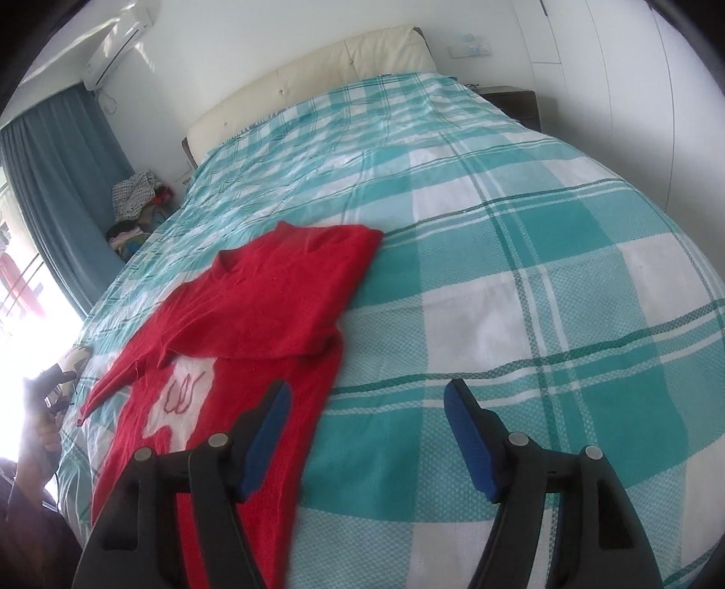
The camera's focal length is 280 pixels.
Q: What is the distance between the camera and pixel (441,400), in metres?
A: 0.162 m.
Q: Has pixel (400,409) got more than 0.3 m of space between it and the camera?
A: No.
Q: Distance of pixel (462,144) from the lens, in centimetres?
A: 39.2 cm.
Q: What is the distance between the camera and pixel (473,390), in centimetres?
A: 16.0 cm.
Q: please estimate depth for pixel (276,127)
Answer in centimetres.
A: 113.8 cm.
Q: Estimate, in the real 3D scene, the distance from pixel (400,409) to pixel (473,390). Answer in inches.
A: 1.9 in.
